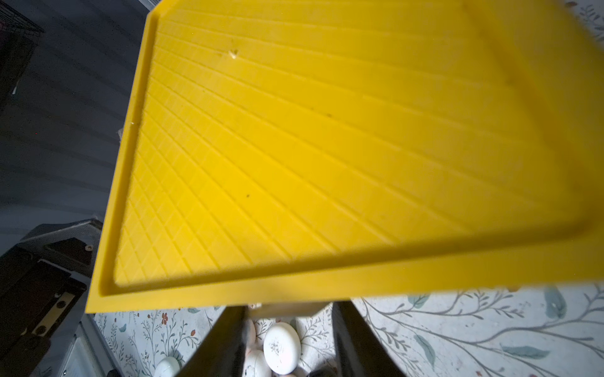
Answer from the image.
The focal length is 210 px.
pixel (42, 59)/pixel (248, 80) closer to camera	Pixel (248, 80).
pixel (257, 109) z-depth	83 millimeters.
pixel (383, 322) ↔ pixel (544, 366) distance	120 millimeters.
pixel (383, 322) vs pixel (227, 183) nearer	Pixel (227, 183).
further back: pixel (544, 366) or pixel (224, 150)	Pixel (544, 366).
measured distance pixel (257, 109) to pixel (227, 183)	30 millimeters.
